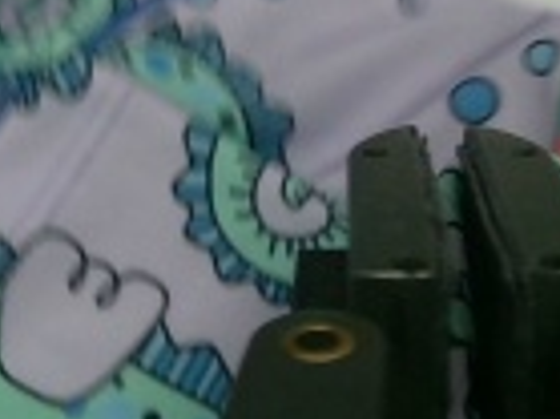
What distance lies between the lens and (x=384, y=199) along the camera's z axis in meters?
0.093

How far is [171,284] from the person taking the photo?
11.4 cm

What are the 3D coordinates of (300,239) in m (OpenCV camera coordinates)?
(0.003, 0.004, 0.121)

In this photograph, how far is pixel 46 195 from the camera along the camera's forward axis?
0.392 feet

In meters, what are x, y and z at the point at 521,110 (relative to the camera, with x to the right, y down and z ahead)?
(0.041, -0.017, 0.143)

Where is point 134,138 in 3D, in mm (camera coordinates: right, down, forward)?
(-20, -10, 126)

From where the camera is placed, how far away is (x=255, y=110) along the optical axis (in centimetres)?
13.5

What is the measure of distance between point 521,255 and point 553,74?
7.5 centimetres

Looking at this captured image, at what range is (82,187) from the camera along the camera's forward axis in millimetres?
121

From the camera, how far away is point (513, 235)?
0.273ft

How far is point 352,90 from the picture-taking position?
0.472 feet

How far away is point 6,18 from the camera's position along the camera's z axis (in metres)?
0.142

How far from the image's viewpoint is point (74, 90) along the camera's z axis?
131mm

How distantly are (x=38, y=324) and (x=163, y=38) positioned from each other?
0.175 feet

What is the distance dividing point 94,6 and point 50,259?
49 millimetres
